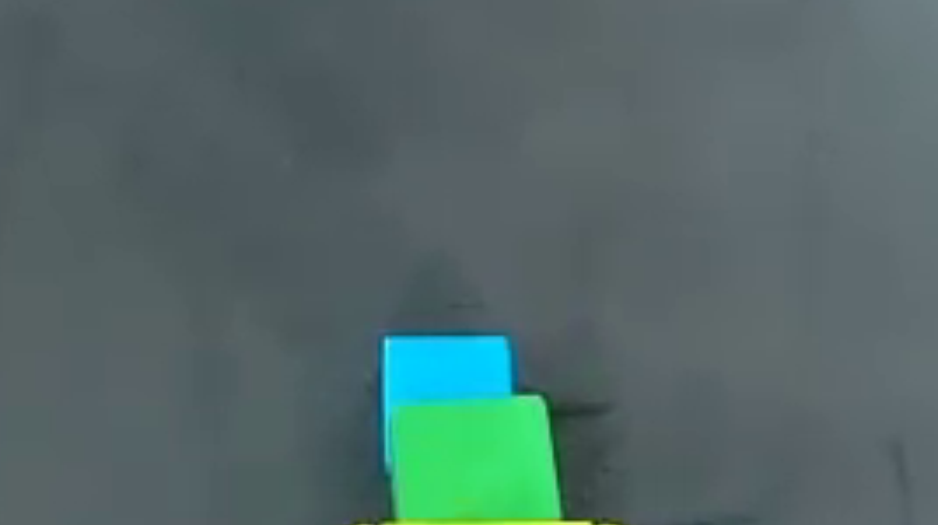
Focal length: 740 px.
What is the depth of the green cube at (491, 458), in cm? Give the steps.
Actual size ≈ 3.0 cm
Edges: (393, 458), (554, 458)
Size in the image = 554 - 393 = 161 px
Distance = focal length * actual size / size in the image = 740 * 3.0 / 161 = 13.8 cm
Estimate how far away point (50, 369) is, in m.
0.176
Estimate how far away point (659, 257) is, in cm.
21.8
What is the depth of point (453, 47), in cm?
23.7
